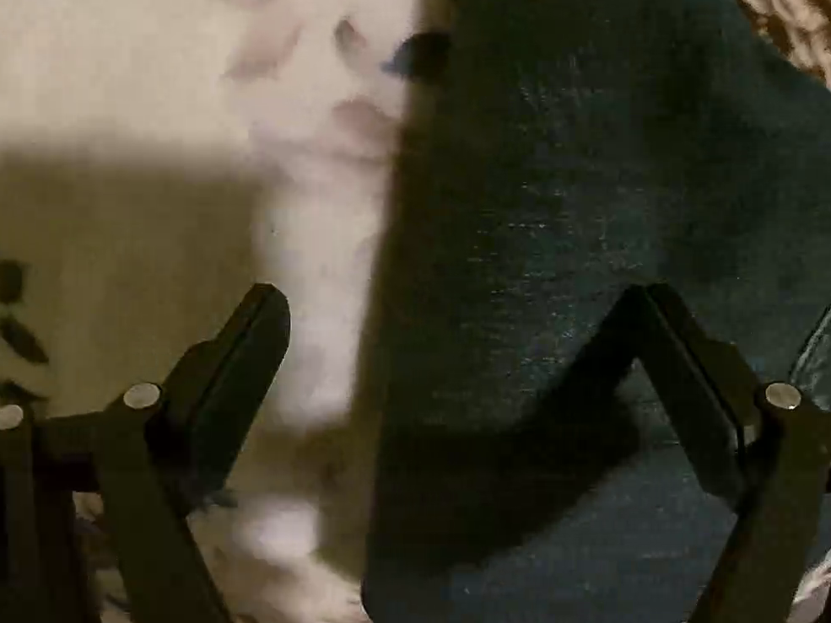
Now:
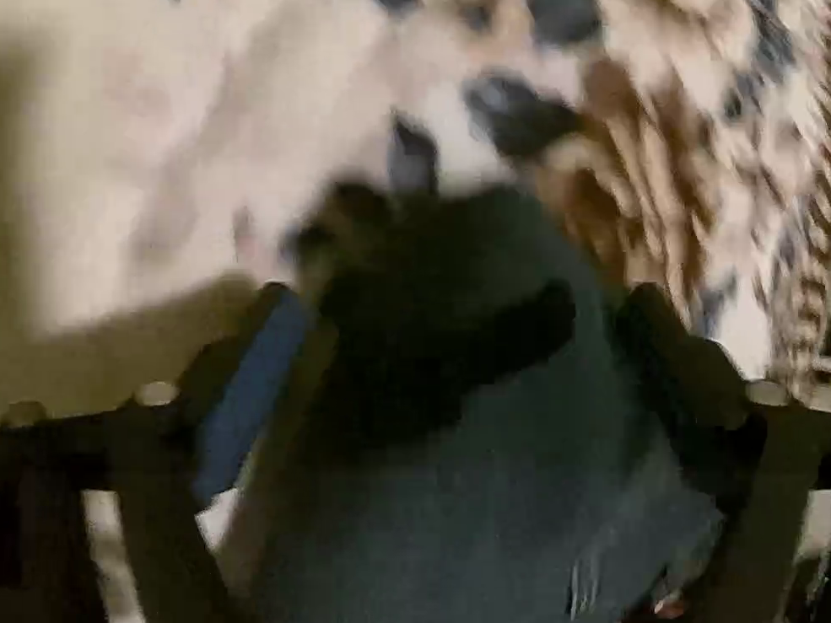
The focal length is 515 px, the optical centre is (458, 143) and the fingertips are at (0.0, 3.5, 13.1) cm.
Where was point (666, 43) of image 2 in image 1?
out of view
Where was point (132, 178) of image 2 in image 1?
[237, 3]
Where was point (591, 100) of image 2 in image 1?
out of view
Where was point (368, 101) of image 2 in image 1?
out of view
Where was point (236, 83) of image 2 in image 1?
out of view
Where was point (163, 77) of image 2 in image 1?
out of view
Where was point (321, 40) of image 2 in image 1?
out of view
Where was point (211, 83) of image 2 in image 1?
out of view
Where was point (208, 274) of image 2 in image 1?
[318, 84]
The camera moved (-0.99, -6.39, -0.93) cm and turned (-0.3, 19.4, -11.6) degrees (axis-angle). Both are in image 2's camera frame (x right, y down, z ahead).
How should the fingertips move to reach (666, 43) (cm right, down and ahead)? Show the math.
In image 1: out of view, so can't triangulate
Estimated depth ~ 23.9 cm
Right of the camera ~ 10.4 cm
Down from the camera ~ -5.0 cm
Offset = (right, down, depth) - fingertips = (10.4, -5.0, 23.9) - (0.0, 3.5, 13.1) = (10.4, -8.5, 10.8) cm
Would the fingertips close on that exact spot? no
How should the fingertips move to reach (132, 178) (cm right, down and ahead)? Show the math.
In image 1: (237, 3)
Lens distortion: too large to triangulate
Estimated depth ~ 11.1 cm
Right of the camera ~ -8.2 cm
Down from the camera ~ 0.9 cm
Offset = (right, down, depth) - fingertips = (-8.2, 0.9, 11.1) - (0.0, 3.5, 13.1) = (-8.2, -2.6, -2.0) cm
Would the fingertips close on that exact spot? no
